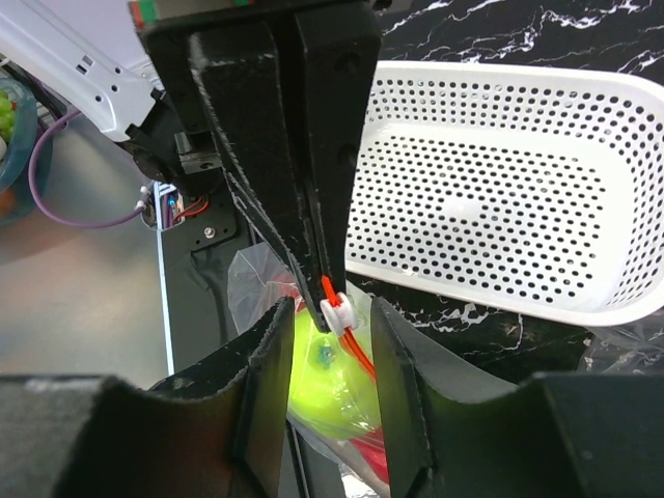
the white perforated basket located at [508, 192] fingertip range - 0.357m
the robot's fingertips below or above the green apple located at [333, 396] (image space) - above
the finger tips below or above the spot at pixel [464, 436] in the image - above
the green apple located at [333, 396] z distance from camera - 0.204m
